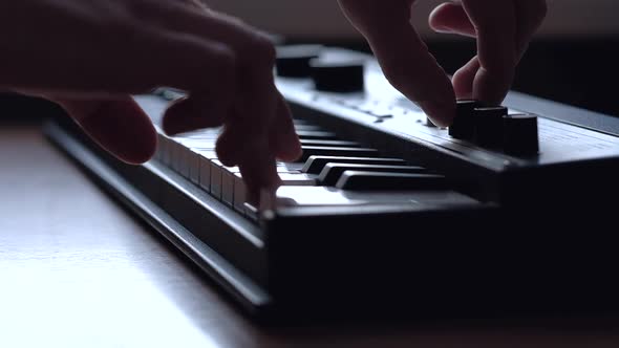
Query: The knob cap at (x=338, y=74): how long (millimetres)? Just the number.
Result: 45
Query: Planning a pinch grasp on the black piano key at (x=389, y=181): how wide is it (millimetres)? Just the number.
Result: 10
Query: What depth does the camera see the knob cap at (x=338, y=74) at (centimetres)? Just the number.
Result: 142
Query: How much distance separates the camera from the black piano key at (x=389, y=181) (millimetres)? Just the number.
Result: 1006
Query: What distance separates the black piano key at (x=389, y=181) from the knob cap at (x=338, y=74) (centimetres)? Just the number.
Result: 43
